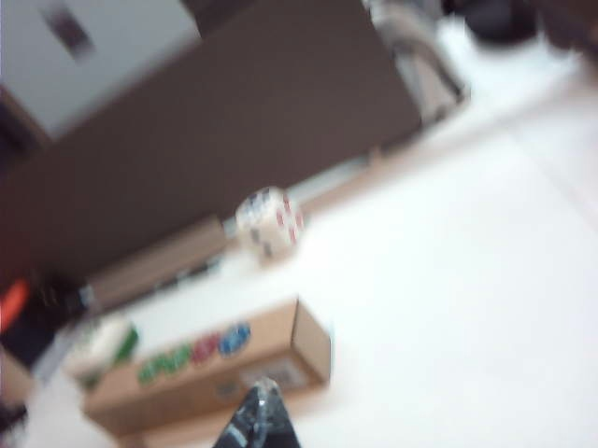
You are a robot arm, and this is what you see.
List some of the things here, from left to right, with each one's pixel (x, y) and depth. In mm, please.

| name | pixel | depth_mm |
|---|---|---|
| white and green object | [108, 342] | 649 |
| white dice | [270, 224] | 636 |
| brown cardboard box | [285, 344] | 393 |

